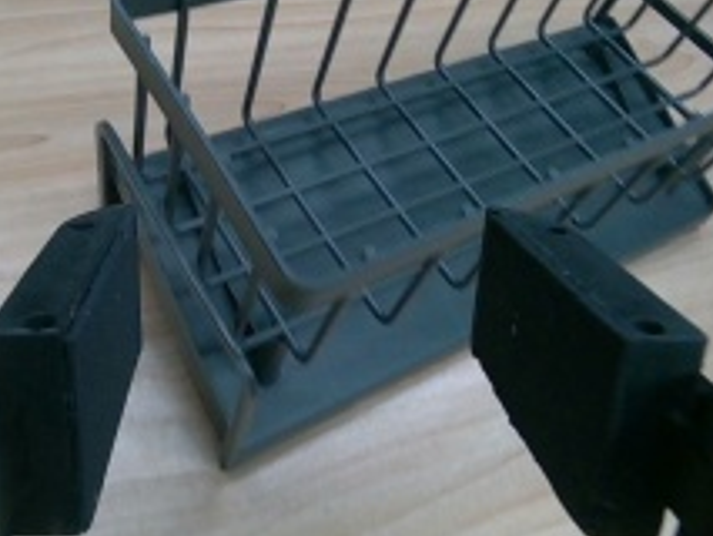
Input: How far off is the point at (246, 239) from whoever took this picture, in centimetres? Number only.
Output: 14.9
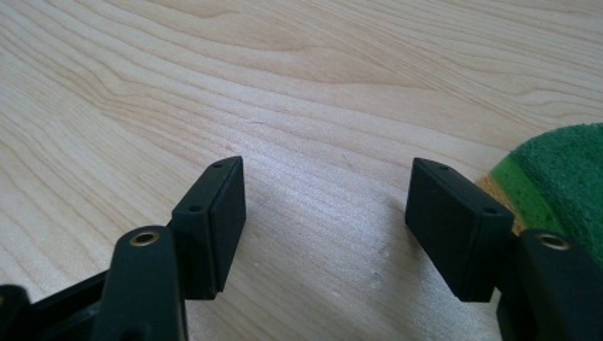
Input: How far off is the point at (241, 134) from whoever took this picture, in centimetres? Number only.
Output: 12.4
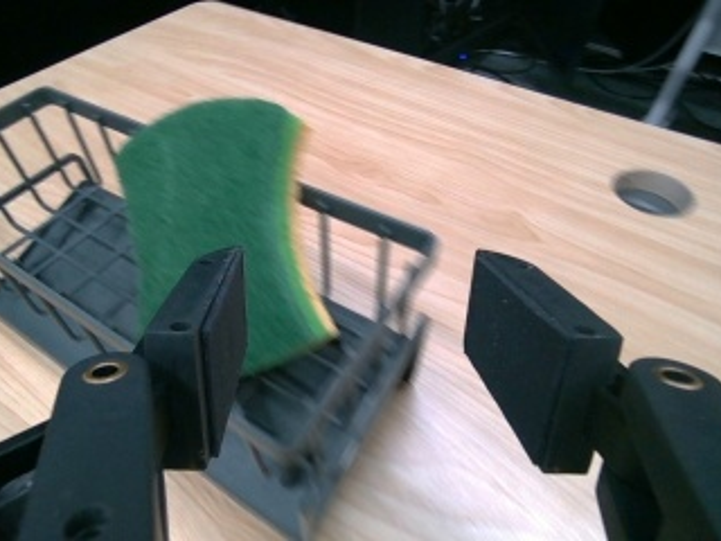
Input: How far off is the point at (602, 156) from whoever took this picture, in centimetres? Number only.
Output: 37.8
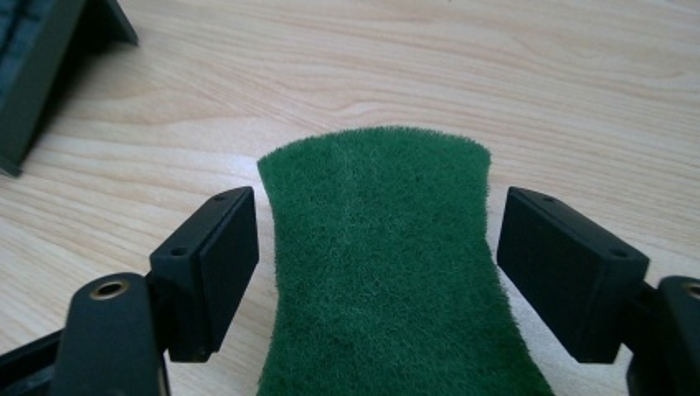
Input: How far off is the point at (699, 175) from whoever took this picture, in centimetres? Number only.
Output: 14.0
